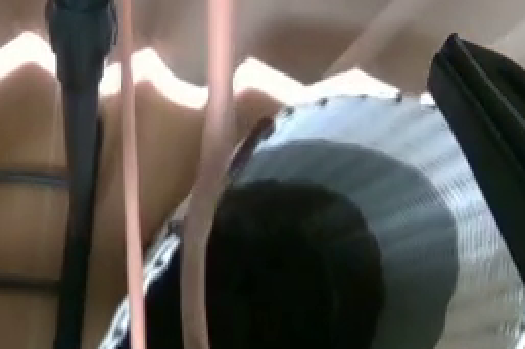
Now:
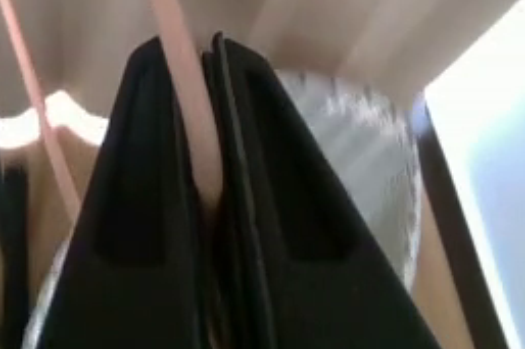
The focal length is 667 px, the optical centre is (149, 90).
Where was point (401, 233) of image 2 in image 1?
[505, 302]
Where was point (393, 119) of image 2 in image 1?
out of view
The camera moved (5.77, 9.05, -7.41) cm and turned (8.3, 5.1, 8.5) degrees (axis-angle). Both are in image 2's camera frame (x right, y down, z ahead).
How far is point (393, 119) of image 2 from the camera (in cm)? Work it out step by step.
Same point in image 1: out of view, so can't triangulate
Depth by eye ≈ 78.2 cm
